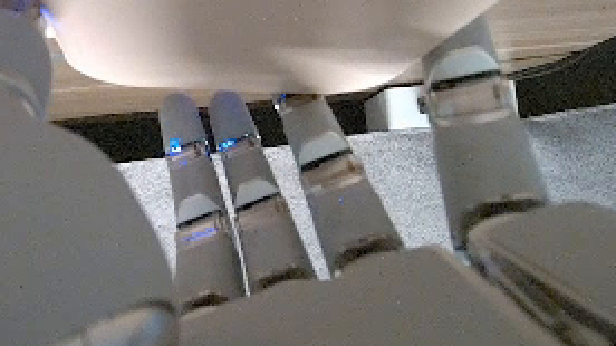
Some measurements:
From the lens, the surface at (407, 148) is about 61.4 centimetres away.
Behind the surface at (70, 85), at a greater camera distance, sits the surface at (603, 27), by 7.4 centimetres.
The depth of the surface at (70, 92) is 44.3 centimetres.
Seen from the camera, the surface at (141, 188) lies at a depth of 53.7 centimetres.
